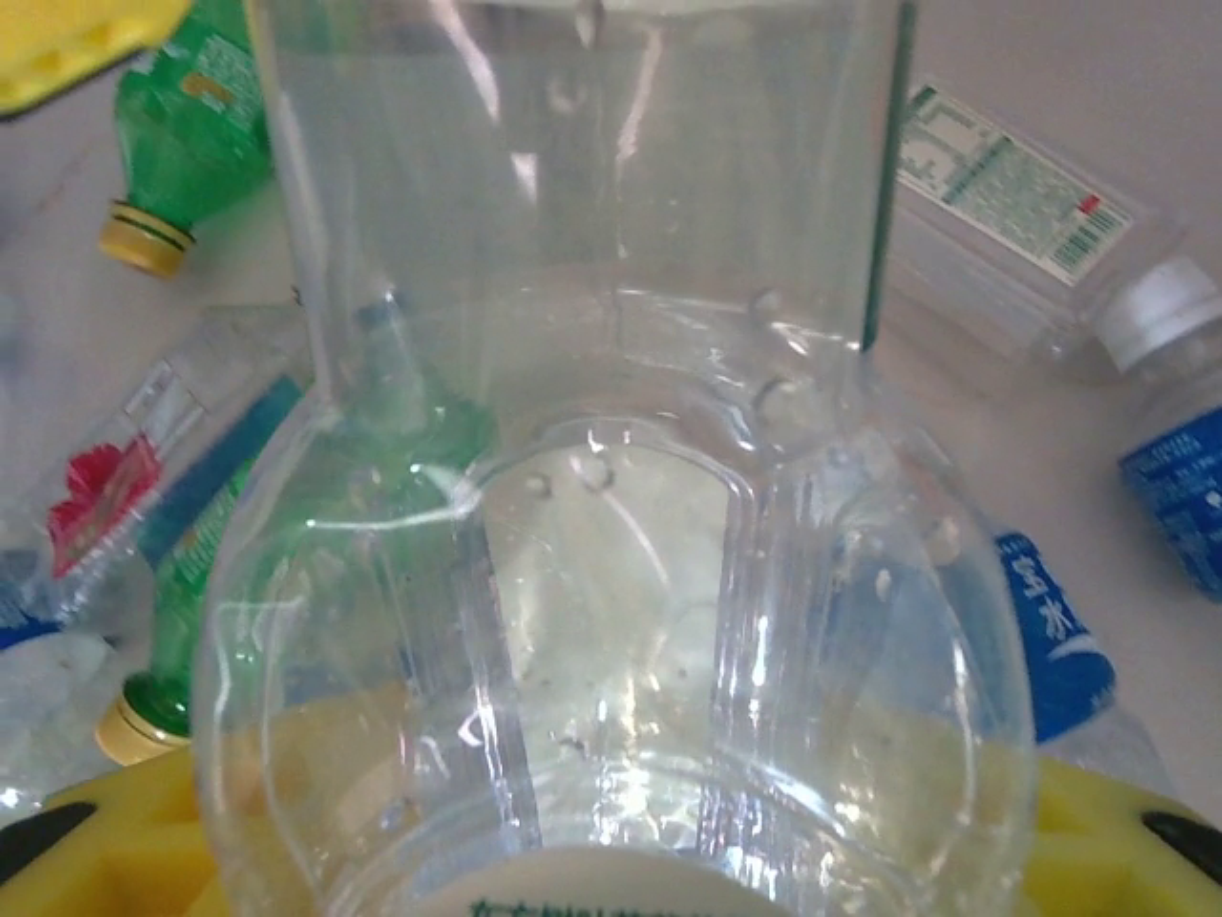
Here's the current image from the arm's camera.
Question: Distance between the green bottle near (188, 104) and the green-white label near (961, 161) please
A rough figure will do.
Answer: Looks like 278mm.

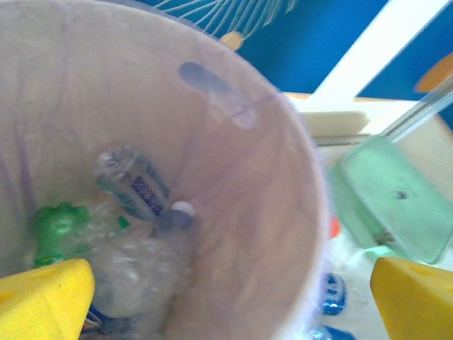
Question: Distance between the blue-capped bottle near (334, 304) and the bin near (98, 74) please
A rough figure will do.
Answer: Looks like 436mm.

